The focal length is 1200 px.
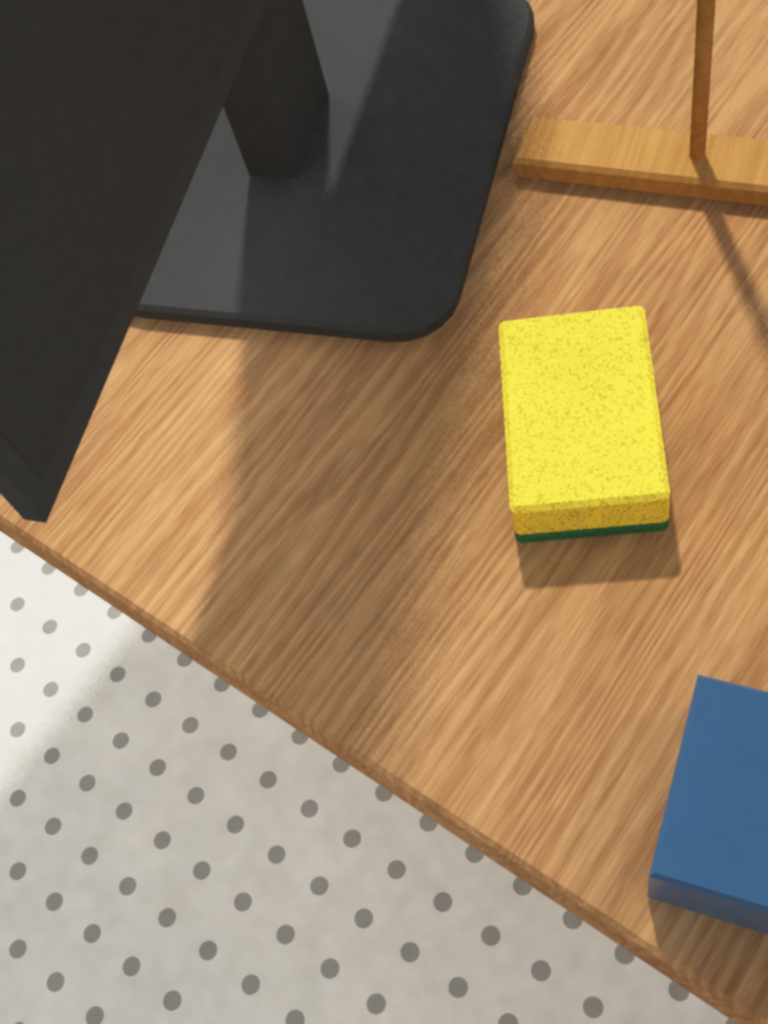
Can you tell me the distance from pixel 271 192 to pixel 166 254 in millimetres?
58

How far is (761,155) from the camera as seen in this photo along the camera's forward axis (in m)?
0.520

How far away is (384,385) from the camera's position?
1.679 ft

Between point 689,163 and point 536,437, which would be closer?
point 536,437

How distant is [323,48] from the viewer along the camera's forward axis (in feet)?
1.998

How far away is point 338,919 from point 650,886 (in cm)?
75.5

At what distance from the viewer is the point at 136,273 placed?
0.413 meters

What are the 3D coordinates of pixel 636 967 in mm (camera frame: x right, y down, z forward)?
(213, 385, 1013)

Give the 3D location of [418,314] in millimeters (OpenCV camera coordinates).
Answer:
(15, -85, 514)

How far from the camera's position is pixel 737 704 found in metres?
0.384

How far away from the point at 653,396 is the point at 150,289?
0.237 meters

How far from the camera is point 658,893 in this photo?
0.380 m

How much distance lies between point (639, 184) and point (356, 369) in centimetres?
15.1

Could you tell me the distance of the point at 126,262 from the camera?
0.405m

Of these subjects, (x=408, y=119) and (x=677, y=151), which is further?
(x=408, y=119)

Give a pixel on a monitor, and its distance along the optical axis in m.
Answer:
[257,220], 0.559 m

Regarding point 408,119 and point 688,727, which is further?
point 408,119

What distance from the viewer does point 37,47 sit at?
0.341m
